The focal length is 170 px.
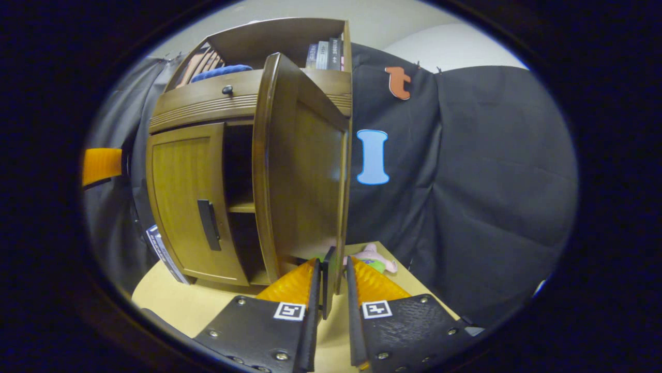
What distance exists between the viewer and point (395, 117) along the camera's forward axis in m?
0.77

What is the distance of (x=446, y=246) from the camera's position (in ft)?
2.61

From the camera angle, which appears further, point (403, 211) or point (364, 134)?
point (403, 211)

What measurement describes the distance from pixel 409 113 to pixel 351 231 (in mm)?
830

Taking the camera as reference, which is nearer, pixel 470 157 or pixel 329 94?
pixel 329 94

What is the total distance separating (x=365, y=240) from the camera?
91.3 centimetres

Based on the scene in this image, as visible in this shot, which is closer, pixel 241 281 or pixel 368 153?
pixel 241 281

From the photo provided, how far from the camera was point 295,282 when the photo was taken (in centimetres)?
10.0

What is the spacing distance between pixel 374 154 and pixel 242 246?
76.7 cm

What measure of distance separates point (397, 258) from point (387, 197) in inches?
21.60

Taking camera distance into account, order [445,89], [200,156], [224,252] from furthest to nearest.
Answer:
[445,89]
[224,252]
[200,156]

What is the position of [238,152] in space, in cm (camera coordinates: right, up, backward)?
(-31.9, 14.8, -49.3)

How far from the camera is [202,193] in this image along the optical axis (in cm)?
28.7

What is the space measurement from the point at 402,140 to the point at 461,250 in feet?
2.62

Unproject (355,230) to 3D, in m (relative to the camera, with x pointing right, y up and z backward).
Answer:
(0.130, -0.251, -0.883)

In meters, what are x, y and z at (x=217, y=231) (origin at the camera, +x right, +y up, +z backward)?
(-0.268, -0.108, -0.312)

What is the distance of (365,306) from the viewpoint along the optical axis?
65mm

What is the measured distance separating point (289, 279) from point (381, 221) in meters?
0.87

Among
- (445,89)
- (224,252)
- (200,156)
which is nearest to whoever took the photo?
(200,156)

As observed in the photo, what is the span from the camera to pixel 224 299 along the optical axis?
0.36 m

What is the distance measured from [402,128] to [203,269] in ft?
3.66

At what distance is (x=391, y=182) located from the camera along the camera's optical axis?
847 millimetres

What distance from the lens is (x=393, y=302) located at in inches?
2.52
